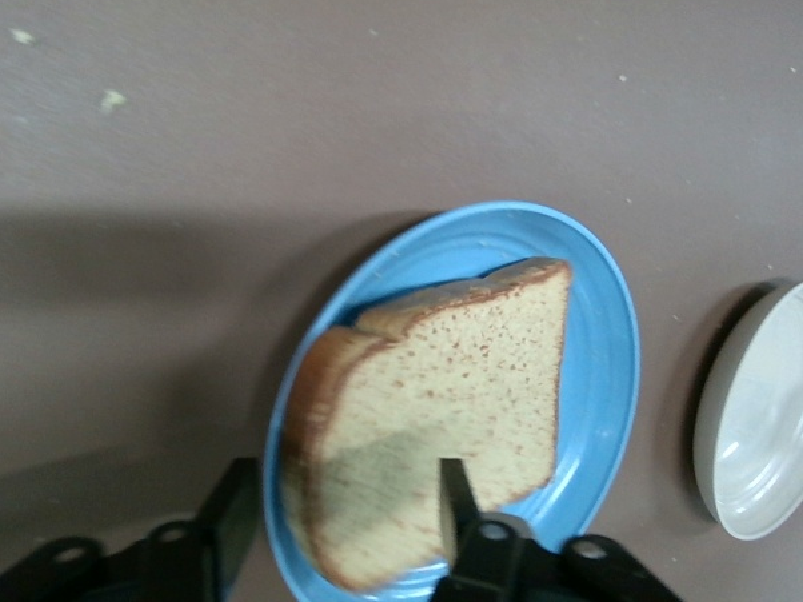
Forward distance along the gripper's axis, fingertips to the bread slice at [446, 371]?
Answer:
0.033m
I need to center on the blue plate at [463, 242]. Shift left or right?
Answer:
right
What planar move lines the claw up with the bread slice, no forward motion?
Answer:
0.035m right, then 0.028m up
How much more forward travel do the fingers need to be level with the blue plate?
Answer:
0.057m
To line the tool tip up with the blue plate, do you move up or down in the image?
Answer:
up
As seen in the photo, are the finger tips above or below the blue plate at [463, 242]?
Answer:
below
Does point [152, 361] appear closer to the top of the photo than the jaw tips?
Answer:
yes
